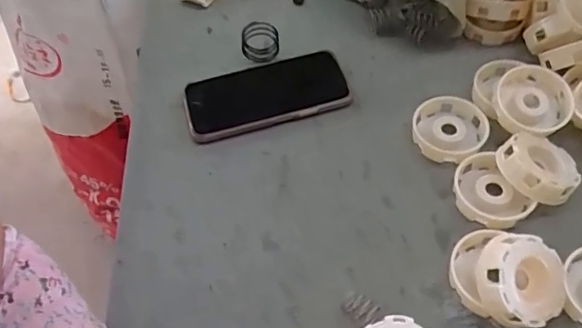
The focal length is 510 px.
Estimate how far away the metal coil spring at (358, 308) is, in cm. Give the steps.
Edges: (348, 297), (374, 321)
True size parallel to the image plane ≈ 2.7 cm
Size in the image = √((374 - 348)² + (321 - 297)²) = 35 px
Depth = focal length × true size / size in the image = 510 × 2.7 / 35 = 39.3 cm
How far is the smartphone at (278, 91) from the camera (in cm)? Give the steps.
Edges: (186, 115), (343, 74)
True size parallel to the image plane ≈ 16.6 cm
Size in the image = √((343 - 186)² + (115 - 74)²) = 162 px
Depth = focal length × true size / size in the image = 510 × 16.6 / 162 = 52.3 cm
